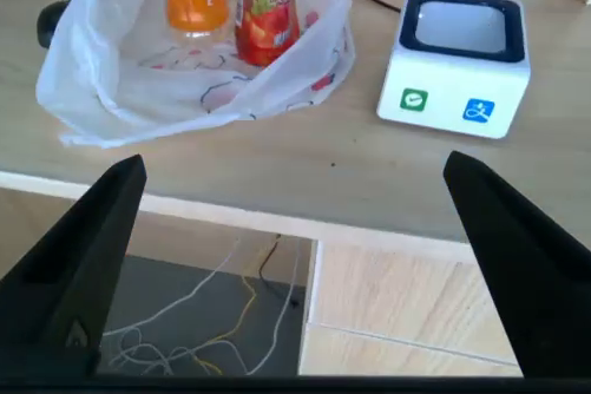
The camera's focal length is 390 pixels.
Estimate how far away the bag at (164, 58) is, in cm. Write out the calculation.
Actual size: about 27.4 cm
Endpoints: (46, 58), (354, 58)
Size in pixels = 354 - 46 = 308 px
Distance = focal length * actual size / size in pixels = 390 * 27.4 / 308 = 34.7 cm
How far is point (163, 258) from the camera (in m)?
1.337
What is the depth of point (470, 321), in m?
0.323
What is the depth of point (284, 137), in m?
0.316
